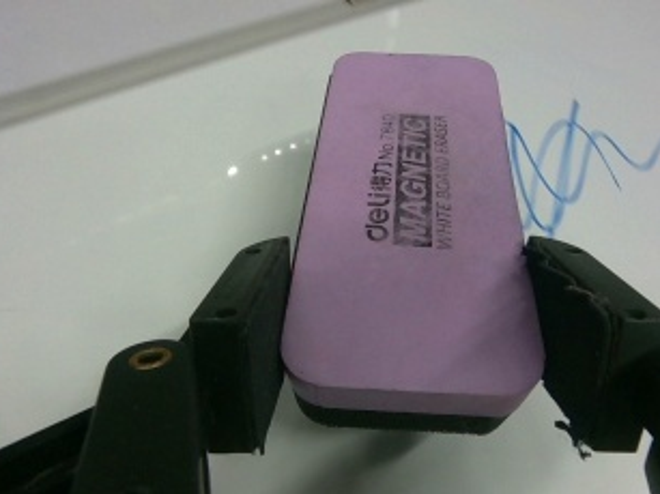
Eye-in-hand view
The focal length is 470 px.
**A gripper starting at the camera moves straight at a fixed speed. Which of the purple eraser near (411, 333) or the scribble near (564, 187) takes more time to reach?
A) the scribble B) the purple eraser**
A

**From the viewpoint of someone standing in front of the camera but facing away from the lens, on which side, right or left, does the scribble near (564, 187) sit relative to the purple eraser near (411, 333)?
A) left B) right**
B

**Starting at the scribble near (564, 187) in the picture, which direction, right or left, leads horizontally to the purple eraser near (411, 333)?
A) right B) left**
B

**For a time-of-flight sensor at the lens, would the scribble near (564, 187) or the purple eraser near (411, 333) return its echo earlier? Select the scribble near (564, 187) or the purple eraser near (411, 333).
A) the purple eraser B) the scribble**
A

